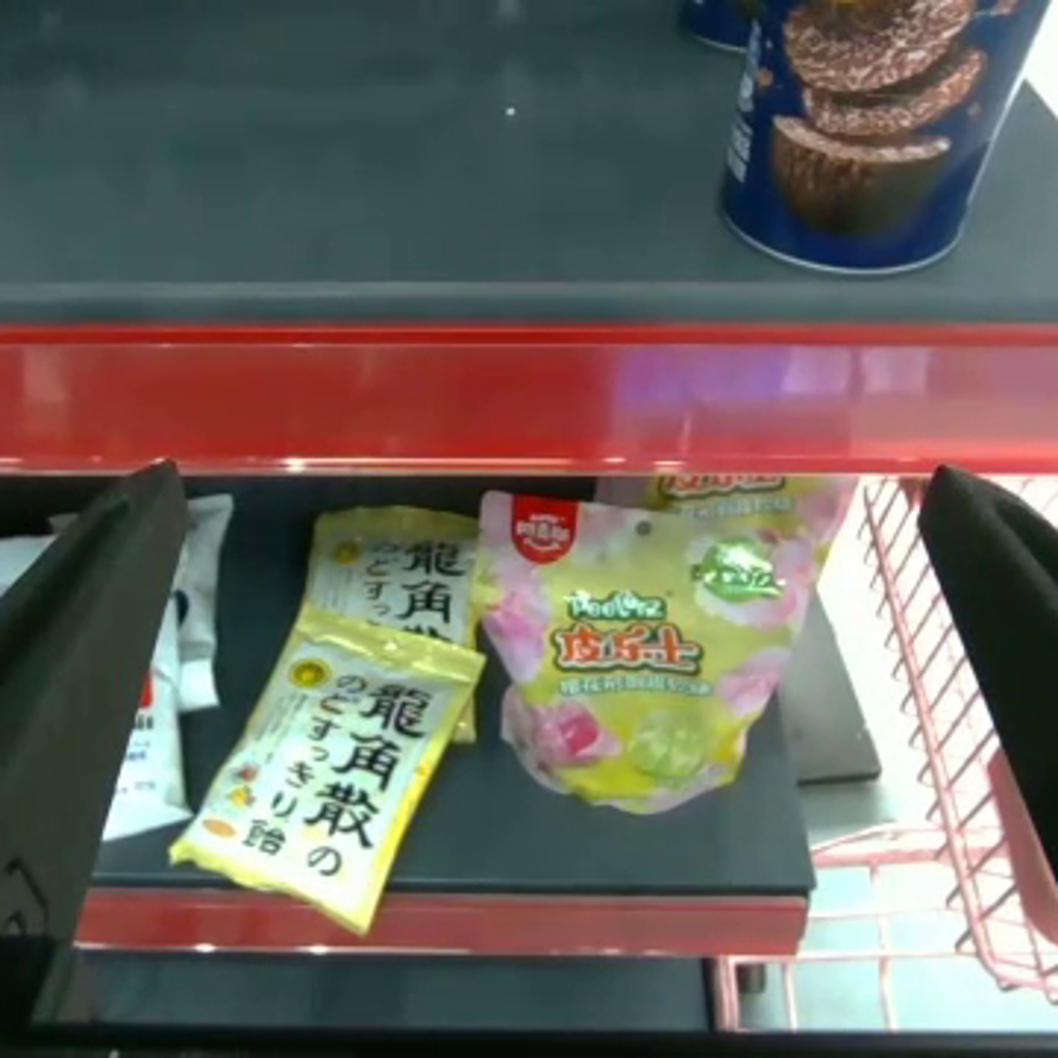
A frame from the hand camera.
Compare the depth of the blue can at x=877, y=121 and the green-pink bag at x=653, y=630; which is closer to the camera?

The blue can sits closer.

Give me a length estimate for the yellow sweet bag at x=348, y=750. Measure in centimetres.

Best guess, 18.0 centimetres.

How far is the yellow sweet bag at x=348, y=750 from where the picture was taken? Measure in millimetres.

About 606 millimetres.

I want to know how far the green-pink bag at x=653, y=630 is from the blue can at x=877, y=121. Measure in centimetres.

It's about 32.8 centimetres.

